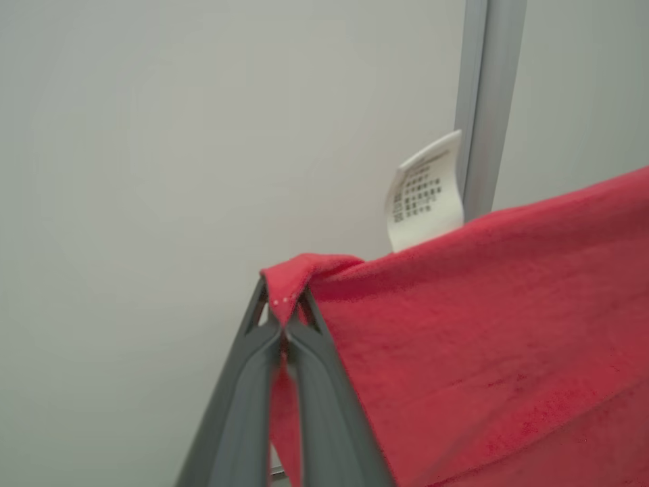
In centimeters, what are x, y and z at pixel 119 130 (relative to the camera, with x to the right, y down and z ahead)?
(-17.5, -9.7, 26.7)

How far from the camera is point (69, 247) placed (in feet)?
0.943

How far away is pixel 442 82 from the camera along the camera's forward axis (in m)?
0.344

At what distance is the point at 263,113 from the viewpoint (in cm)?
29.9

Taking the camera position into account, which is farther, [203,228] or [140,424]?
[140,424]

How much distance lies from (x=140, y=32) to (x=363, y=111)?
20.1 centimetres

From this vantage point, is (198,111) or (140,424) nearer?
(198,111)

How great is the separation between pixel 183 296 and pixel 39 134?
19.4 cm

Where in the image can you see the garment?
(499, 325)

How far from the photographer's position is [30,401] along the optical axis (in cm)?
33.1

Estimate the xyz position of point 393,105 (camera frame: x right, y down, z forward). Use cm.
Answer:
(6.6, -13.4, 33.5)

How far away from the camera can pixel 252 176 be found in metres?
0.316

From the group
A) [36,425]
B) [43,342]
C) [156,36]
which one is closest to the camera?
[156,36]

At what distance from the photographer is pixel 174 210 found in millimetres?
306

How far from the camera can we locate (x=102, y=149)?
0.878ft

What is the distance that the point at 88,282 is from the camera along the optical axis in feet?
0.998

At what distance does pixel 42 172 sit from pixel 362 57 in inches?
11.76

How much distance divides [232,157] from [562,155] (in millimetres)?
376

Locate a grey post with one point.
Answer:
(485, 102)

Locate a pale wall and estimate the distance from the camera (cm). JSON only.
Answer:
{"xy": [59, 168], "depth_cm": 26.2}
